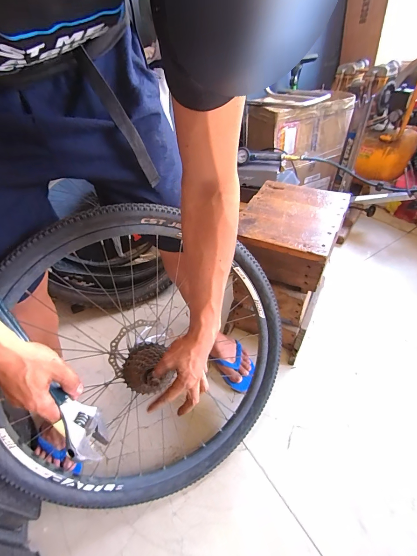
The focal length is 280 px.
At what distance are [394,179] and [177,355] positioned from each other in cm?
143.5

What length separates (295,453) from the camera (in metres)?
0.685

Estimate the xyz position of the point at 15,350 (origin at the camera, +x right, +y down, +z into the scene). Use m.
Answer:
(-0.244, 0.091, 0.349)

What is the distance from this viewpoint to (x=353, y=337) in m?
1.243

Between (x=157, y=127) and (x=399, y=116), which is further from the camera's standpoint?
(x=399, y=116)

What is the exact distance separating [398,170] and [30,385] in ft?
5.261

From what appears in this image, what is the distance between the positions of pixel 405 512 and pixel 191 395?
54.6 cm

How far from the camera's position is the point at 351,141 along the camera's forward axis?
1.114 meters

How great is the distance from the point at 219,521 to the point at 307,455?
25.2 cm

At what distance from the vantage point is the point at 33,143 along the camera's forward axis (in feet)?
1.398

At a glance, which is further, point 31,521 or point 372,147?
point 372,147

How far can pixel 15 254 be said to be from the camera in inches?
17.83

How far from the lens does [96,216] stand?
0.487 m

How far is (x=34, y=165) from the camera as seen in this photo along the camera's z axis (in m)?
0.434

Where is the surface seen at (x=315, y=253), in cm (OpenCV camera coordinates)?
(24.0, -5.5, 61.9)

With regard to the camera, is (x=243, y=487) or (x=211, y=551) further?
(x=243, y=487)

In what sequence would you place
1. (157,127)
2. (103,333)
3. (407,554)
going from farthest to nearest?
(103,333)
(407,554)
(157,127)

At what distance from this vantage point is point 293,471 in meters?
0.658

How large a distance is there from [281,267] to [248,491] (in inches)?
20.74

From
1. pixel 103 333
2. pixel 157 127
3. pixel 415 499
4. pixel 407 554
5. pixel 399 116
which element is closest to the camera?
pixel 157 127

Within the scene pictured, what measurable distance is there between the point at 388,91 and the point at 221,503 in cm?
176.3

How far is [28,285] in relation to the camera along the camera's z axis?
0.481m

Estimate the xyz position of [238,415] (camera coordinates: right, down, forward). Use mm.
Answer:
(73, 341, 683)
